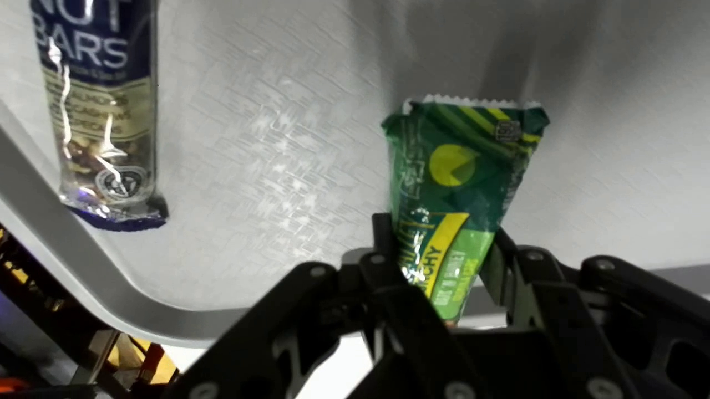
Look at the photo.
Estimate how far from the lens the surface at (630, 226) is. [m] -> Approx. 0.211 m
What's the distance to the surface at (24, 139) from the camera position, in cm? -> Approx. 17.7 cm
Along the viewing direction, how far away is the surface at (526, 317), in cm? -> Approx. 10.7 cm
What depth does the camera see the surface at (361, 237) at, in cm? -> Approx. 21.6 cm
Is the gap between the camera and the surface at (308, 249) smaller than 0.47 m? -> Yes
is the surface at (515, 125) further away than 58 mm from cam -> Yes
